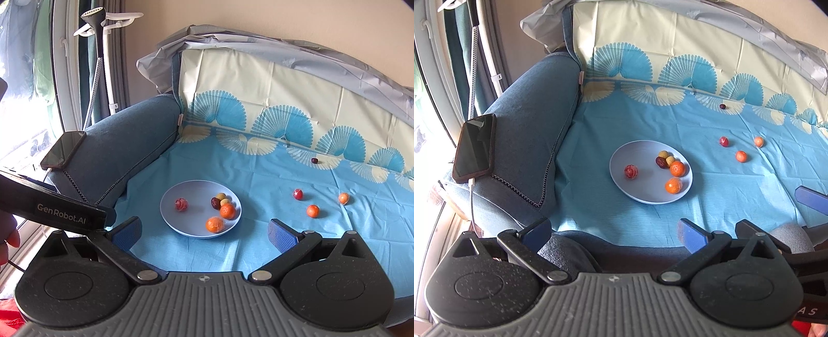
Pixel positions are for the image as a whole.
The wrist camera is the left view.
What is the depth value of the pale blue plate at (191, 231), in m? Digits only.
0.41
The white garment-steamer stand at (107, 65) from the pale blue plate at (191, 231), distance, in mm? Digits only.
863
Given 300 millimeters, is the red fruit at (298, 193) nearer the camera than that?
nope
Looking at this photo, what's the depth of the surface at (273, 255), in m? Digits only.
0.37
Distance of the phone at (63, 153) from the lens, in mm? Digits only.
361
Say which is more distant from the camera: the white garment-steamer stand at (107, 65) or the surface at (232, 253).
white garment-steamer stand at (107, 65)
